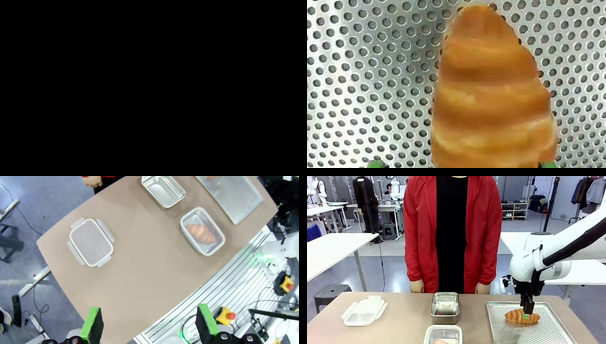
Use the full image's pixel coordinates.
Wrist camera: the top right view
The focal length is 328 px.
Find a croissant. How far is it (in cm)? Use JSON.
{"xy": [488, 122], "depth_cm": 14.9}
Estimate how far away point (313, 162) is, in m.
0.200
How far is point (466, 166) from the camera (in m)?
0.155
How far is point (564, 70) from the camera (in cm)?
19.0
